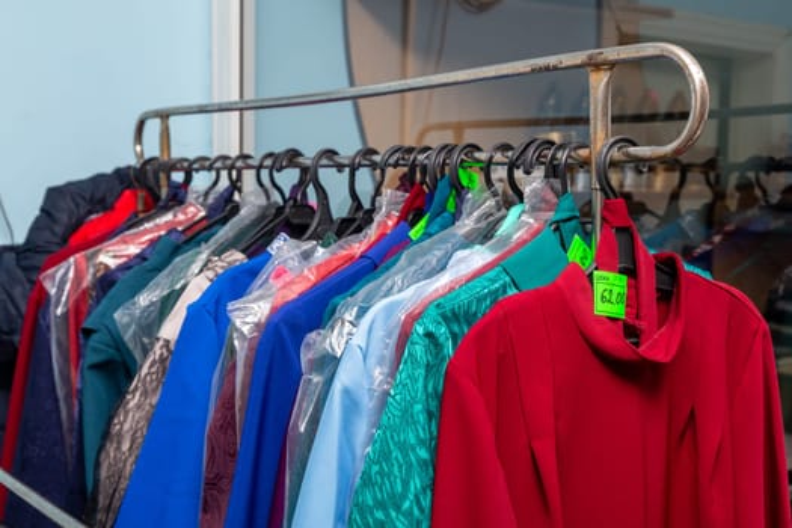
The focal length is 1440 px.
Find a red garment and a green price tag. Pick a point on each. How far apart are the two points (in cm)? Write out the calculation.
Red garment: at (112, 216), depth ≈ 306.1 cm
Green price tag: at (610, 294), depth ≈ 201.0 cm
Difference in the image plane ≈ 91.1 cm
Depth difference = 306.1 − 201.0 = 105.1 cm
Distance = √(difference in the image plane² + depth difference²) = √(91.1² + 105.1²) = 139.1 cm
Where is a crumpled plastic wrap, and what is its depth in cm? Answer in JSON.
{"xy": [77, 297], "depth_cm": 269.2}
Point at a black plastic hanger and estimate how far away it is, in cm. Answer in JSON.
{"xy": [623, 233], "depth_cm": 203.1}
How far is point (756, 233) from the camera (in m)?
2.75
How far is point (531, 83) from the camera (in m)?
3.31
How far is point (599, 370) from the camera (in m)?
2.00
